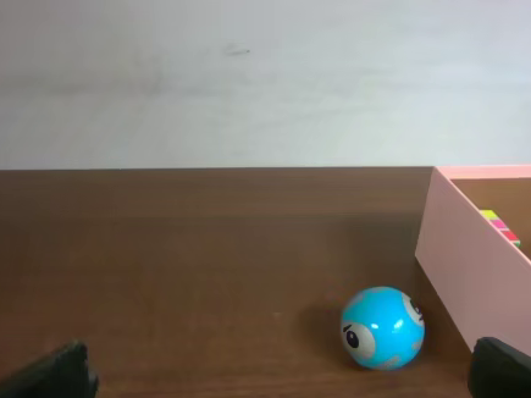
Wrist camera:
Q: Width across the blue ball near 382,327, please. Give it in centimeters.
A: 5.6 cm
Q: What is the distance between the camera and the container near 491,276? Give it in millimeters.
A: 286 mm
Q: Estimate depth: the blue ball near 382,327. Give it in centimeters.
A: 26.4 cm
